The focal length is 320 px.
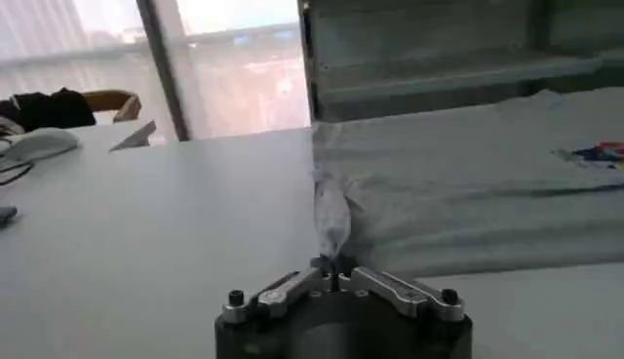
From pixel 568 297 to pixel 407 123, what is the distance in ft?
1.041

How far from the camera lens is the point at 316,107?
946mm

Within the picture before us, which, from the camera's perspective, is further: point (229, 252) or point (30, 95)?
point (30, 95)

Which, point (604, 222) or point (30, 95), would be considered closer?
point (604, 222)

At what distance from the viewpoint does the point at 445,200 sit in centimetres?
26.3

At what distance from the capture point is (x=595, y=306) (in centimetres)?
17.1

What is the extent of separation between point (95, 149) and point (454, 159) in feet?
1.823

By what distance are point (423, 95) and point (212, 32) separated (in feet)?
3.287

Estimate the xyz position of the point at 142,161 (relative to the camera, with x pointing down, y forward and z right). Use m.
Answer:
(-0.032, 0.456, -0.242)

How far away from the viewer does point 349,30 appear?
129.1 centimetres

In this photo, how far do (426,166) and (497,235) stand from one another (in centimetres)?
11.9

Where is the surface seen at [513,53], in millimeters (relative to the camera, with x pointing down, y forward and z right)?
(-490, 1199, 753)

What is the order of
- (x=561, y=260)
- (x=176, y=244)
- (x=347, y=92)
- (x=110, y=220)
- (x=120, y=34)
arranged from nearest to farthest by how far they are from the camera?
(x=561, y=260) → (x=176, y=244) → (x=110, y=220) → (x=347, y=92) → (x=120, y=34)

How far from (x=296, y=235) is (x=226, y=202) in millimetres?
100

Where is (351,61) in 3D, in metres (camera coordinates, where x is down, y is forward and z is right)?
(-0.509, 1.344, 0.161)

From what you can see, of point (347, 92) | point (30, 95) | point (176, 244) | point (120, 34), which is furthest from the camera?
point (120, 34)

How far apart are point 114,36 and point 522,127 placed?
5.784 feet

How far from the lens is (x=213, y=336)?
7.24 inches

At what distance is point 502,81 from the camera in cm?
101.6

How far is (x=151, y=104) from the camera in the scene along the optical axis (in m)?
1.664

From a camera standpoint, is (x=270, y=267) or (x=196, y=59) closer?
(x=270, y=267)

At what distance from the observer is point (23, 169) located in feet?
1.597

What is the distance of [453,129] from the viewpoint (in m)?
0.417
